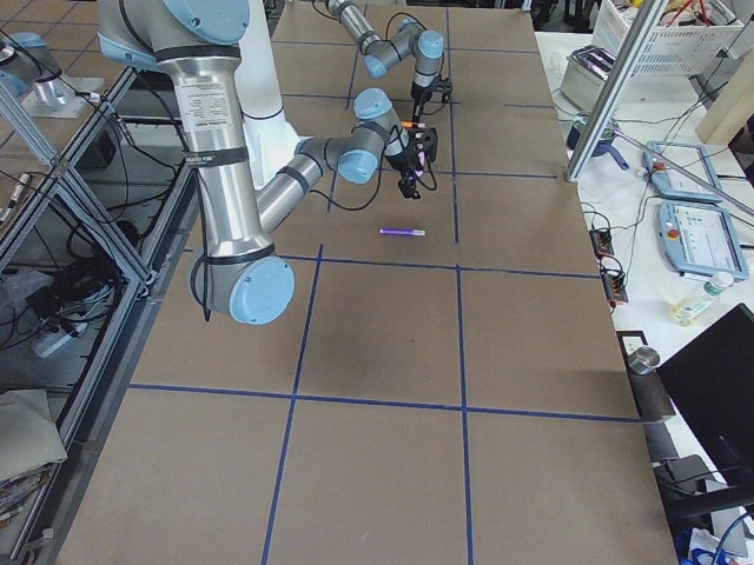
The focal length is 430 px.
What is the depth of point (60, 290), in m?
1.987
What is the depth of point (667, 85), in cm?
195.9
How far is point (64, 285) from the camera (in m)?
2.014
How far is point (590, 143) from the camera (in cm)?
129.6
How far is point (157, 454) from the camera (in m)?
0.952
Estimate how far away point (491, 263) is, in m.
1.251
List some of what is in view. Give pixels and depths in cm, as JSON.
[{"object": "silver toaster", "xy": [586, 71], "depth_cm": 173.9}, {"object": "small plastic bottle", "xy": [685, 311], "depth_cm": 121.1}, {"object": "blue pot with lid", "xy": [604, 146], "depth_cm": 160.3}, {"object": "black laptop monitor", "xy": [709, 380], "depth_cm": 85.6}, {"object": "aluminium frame post", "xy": [653, 18], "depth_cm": 101.0}, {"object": "metal cup", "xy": [642, 359], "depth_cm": 109.4}]
